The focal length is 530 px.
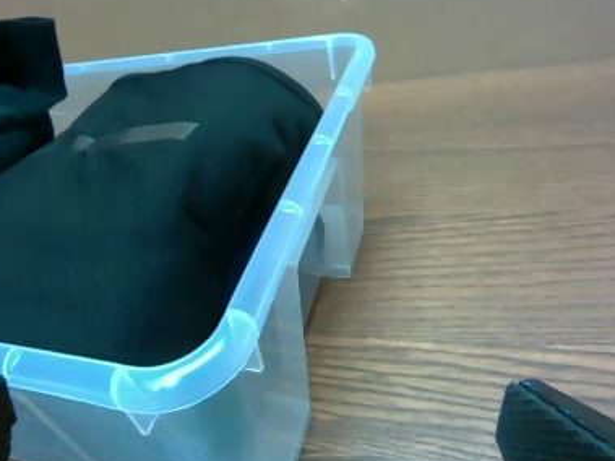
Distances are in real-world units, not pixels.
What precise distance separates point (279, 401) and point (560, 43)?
0.500m

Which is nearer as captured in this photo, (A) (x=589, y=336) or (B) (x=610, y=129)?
(A) (x=589, y=336)

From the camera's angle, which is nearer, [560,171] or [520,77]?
[560,171]

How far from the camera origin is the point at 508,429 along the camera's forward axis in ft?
0.320

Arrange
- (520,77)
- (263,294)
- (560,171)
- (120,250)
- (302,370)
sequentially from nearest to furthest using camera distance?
(263,294) → (120,250) → (302,370) → (560,171) → (520,77)

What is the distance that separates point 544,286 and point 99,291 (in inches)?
10.25

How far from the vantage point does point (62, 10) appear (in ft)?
2.038

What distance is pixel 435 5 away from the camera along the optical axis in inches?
21.93

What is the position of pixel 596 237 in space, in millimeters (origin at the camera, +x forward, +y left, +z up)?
(357, -184, -4)

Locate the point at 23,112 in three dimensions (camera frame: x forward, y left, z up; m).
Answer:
(0.317, 0.181, 0.075)

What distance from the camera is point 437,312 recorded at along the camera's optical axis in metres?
0.328

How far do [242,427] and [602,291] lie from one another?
233mm

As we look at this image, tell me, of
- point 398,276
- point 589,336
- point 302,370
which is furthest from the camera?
point 398,276

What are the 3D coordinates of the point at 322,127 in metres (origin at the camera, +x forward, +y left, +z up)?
(0.248, -0.006, 0.048)

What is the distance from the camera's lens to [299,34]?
0.598m

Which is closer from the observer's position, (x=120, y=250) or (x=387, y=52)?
(x=120, y=250)

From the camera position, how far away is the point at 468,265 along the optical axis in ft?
1.165

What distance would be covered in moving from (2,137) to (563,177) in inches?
15.48

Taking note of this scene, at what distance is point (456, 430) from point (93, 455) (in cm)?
17.1

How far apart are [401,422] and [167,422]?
0.143 meters

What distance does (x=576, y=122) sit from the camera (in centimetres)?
47.0

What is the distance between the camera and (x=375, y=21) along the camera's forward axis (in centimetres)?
57.6

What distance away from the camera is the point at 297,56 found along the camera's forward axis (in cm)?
35.3
